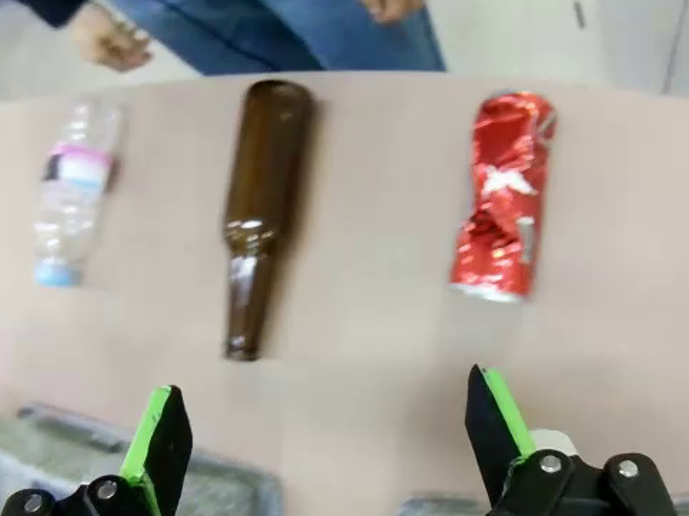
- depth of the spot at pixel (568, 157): 317 millimetres
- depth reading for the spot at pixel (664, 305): 282 millimetres
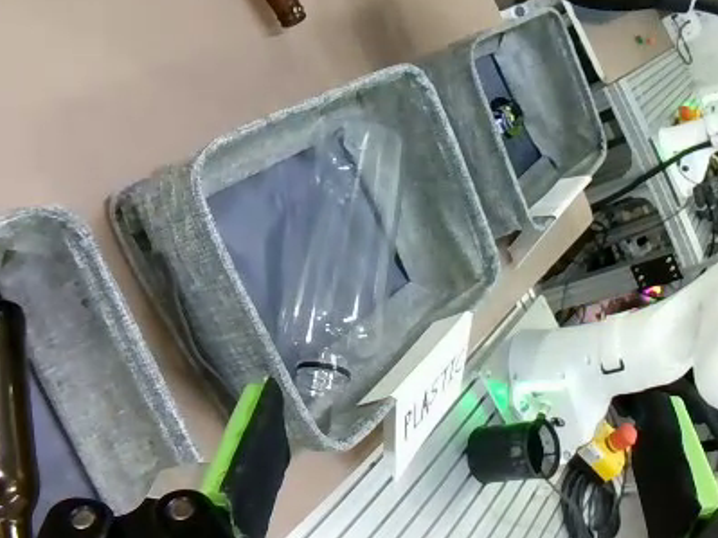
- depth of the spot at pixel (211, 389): 447 millimetres
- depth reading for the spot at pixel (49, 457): 349 millimetres
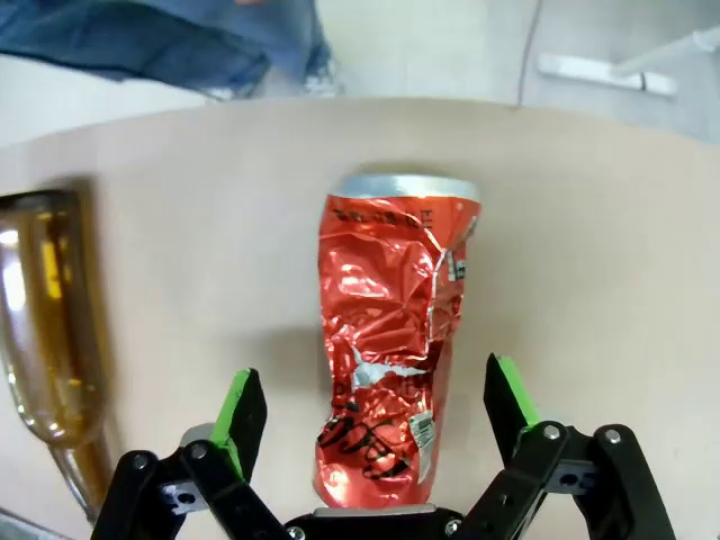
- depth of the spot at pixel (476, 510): 70 millimetres
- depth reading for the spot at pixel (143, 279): 177 millimetres
